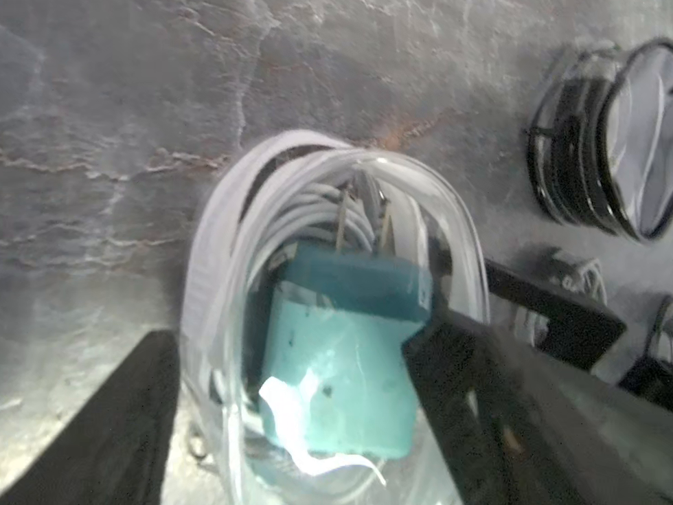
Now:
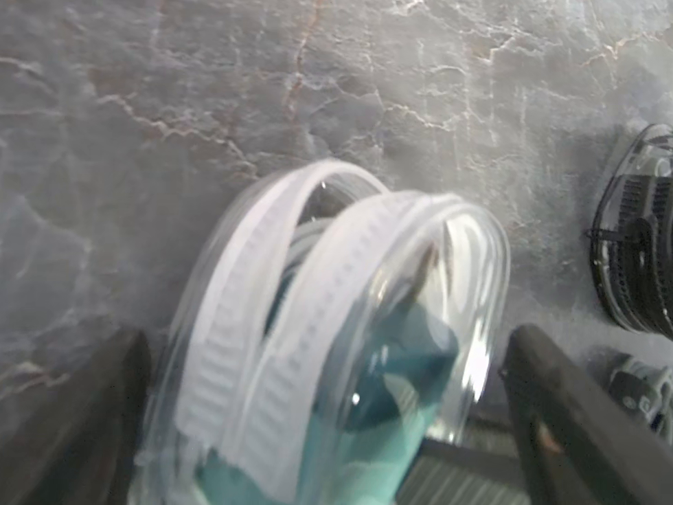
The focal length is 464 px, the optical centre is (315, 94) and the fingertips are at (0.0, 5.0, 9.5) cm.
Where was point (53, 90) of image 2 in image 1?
out of view
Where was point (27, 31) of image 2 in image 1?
out of view
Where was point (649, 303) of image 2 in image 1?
[576, 194]
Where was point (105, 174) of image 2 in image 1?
out of view
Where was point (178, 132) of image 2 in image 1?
out of view
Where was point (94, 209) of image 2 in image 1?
[46, 25]
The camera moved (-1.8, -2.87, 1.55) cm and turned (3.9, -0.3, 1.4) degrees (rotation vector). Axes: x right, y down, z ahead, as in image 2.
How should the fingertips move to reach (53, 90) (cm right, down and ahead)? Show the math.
Match in image 1: out of view, so can't triangulate
Depth ≈ 9.3 cm
Right of the camera = (x − centre x) × depth ÷ focal length = (53 − 315) × 9.3 ÷ 464 = -5.3 cm
Down from the camera = (y − centre y) × depth ÷ focal length = (90 − 94) × 9.3 ÷ 464 = -0.1 cm
Offset = (right, down, depth) − fingertips = (-5.3, -0.1, 9.3) − (0.0, 5.0, 9.5) = (-5.3, -5.1, -0.2) cm
Between the fingers? no
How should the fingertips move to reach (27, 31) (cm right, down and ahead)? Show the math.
Match in image 1: out of view, so can't triangulate
Depth ≈ 9.1 cm
Right of the camera = (x − centre x) × depth ÷ focal length = (27 − 315) × 9.1 ÷ 464 = -5.6 cm
Down from the camera = (y − centre y) × depth ÷ focal length = (31 − 94) × 9.1 ÷ 464 = -1.2 cm
Offset = (right, down, depth) − fingertips = (-5.6, -1.2, 9.1) − (0.0, 5.0, 9.5) = (-5.6, -6.2, -0.4) cm
Between the fingers? no
